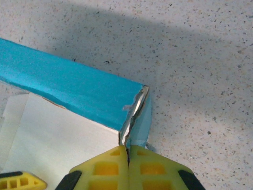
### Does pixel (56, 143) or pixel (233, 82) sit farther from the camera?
Pixel (56, 143)

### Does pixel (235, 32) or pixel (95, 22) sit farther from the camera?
Pixel (95, 22)

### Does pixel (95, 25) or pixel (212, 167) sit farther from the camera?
Pixel (95, 25)

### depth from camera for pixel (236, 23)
7.3 inches

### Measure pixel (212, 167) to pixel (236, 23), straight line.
6.8 inches

